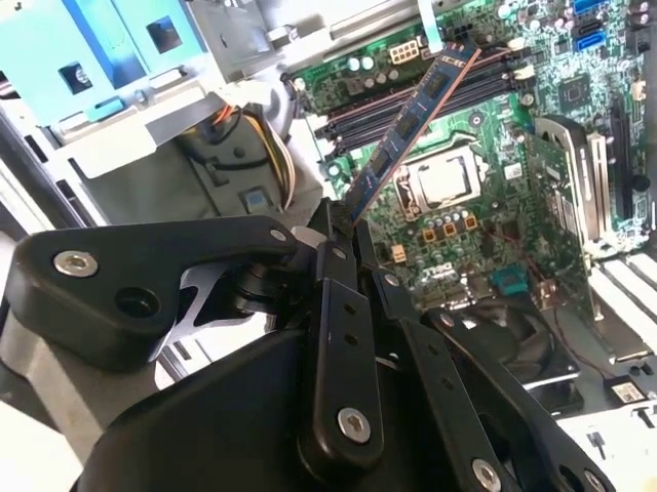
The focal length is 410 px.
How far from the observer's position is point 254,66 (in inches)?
8.64

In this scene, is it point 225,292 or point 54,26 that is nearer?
point 225,292

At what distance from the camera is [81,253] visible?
7.2cm

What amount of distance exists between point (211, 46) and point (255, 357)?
147mm

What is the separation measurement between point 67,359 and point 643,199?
1.365 ft

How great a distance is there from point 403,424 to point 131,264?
0.193ft

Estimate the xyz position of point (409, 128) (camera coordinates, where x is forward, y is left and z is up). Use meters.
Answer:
(0.142, -0.029, 0.041)

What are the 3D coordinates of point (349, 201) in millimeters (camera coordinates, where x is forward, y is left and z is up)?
(159, -9, 17)

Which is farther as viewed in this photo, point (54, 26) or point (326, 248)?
point (54, 26)

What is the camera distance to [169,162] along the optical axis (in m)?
0.324

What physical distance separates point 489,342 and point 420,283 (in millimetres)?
103

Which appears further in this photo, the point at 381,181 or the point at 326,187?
the point at 326,187

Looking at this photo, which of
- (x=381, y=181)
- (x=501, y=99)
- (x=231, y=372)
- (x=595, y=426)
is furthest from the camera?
(x=501, y=99)

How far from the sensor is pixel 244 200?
36.6 centimetres

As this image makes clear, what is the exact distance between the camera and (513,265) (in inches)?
14.75

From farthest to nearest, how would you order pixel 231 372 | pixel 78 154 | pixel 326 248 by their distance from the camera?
1. pixel 78 154
2. pixel 326 248
3. pixel 231 372

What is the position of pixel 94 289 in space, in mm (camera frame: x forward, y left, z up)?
(67, 39, -7)

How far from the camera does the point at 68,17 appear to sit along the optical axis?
155 millimetres

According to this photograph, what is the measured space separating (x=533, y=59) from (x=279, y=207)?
0.223m

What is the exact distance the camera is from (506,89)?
0.976 ft

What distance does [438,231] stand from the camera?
36.0 cm

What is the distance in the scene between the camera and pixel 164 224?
0.090 meters

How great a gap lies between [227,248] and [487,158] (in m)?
0.289
